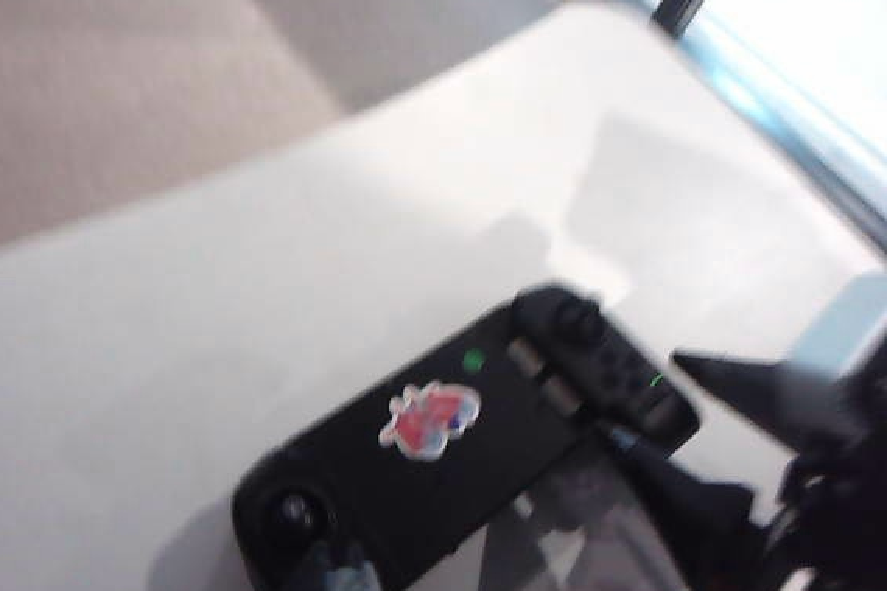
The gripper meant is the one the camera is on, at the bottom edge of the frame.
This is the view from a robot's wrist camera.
required lateral move for the small knob: left
the small knob forward separation from the jaw tips along the gripper's axis (millimetres): 145
the coloured sticker forward offset from fingertips along the gripper's axis (millimetres): 195
L/R offset from the gripper to the coloured sticker (millimetres; positive means right): +21
